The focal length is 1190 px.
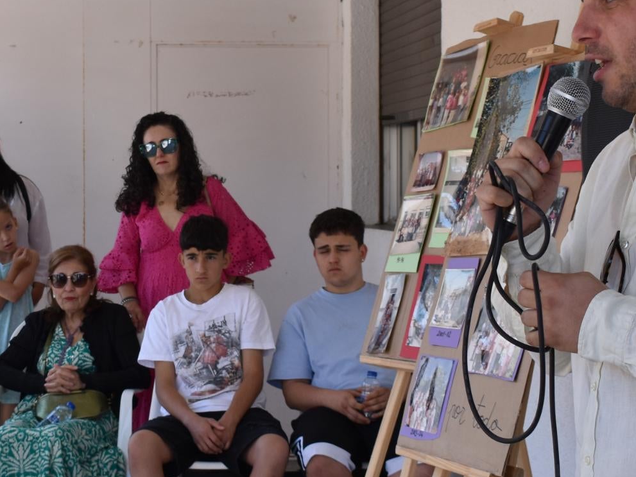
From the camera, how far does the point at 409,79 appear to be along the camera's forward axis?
5805 mm

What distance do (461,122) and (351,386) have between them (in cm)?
152

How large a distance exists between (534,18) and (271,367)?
1502 mm

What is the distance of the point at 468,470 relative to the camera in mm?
2481

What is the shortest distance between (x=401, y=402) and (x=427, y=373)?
463 mm

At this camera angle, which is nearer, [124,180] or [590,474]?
[590,474]

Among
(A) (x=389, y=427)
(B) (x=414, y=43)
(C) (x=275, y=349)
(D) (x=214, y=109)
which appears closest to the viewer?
(A) (x=389, y=427)

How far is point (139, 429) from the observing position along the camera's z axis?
4156 millimetres

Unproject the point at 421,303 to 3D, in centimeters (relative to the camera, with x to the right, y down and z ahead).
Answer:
(25, 16, 302)

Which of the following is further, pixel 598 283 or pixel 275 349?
pixel 275 349

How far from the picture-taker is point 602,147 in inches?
103

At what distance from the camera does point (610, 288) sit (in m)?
1.64

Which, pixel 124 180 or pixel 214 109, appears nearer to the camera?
pixel 124 180

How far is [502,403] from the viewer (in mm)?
2406

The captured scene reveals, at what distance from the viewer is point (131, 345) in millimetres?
4416

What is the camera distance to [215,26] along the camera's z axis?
669 cm

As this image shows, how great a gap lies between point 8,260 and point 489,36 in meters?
2.56

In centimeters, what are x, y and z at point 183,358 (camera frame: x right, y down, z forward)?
(-49, 44, 429)

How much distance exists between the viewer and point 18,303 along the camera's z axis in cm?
483

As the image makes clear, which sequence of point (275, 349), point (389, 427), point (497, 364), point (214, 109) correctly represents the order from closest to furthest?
1. point (497, 364)
2. point (389, 427)
3. point (275, 349)
4. point (214, 109)

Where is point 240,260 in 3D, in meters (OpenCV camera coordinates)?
(-0.31, 0.09, 4.72)

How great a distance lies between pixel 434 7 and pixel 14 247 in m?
2.10

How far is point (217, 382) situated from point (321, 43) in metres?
3.01
